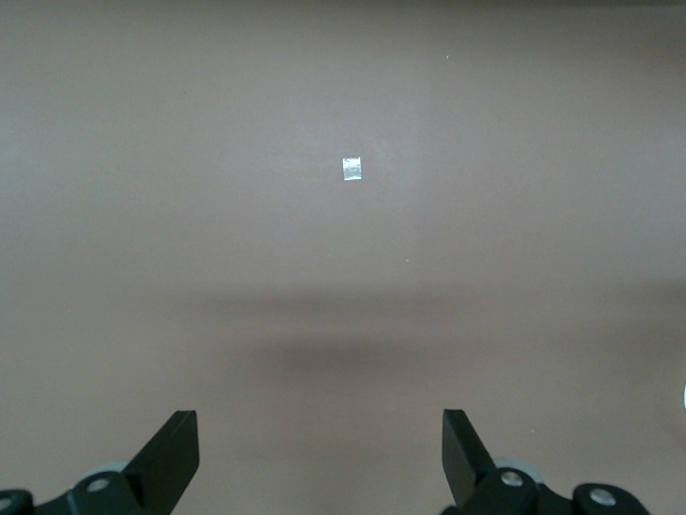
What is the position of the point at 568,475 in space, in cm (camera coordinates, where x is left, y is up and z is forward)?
(-33.8, -32.5, 62.6)

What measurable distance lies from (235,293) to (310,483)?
30.8cm

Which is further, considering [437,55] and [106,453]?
[106,453]

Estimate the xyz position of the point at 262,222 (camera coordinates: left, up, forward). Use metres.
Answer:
(0.117, 0.055, 0.577)

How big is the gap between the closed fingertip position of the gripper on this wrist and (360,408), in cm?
47.1

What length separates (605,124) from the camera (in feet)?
1.865

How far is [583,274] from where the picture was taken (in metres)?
0.592

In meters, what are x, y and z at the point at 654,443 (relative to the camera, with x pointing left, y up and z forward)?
(-0.465, -0.274, 0.622)

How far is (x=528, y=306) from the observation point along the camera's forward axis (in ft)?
1.955

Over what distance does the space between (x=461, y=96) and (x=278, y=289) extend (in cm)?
36.6

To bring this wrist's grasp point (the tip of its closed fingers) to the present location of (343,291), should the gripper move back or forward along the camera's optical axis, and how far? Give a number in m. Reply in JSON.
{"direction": "forward", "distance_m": 0.425}

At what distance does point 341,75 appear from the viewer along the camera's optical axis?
55.6 centimetres

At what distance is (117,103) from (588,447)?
839 millimetres

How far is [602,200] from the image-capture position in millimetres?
580

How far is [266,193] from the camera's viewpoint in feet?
1.878

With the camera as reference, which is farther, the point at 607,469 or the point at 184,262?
the point at 607,469

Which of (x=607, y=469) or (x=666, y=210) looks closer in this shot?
(x=666, y=210)

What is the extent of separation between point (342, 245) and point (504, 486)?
489 millimetres

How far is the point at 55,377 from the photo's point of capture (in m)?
0.597

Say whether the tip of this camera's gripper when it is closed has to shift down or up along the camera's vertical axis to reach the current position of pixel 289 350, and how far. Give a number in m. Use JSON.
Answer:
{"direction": "down", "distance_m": 0.064}

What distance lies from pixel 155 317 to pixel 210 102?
308 mm

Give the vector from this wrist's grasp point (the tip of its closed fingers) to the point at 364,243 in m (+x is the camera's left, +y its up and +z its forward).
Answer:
(-0.036, 0.089, 0.417)

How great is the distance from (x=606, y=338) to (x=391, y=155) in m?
0.411

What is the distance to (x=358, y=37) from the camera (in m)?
0.550

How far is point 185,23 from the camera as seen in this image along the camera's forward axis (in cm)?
54.5
